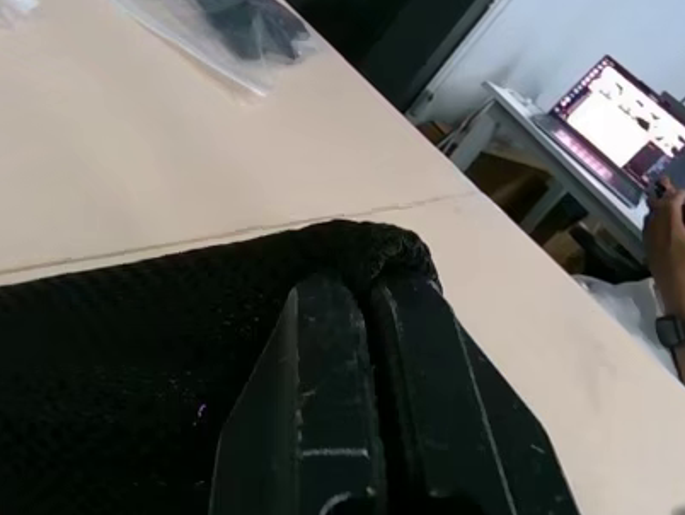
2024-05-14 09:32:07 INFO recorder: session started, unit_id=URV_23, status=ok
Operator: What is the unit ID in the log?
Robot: The unit ID in the log is URV_23.
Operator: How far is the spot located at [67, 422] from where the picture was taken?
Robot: 10.5 cm.
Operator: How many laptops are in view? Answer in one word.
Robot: One
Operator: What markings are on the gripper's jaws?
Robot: The dark jaws have pale scratches and scuffed lines on them.
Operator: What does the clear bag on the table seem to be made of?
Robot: Thin clear plastic
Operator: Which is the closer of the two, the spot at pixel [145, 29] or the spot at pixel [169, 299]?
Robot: The spot at pixel [169, 299].
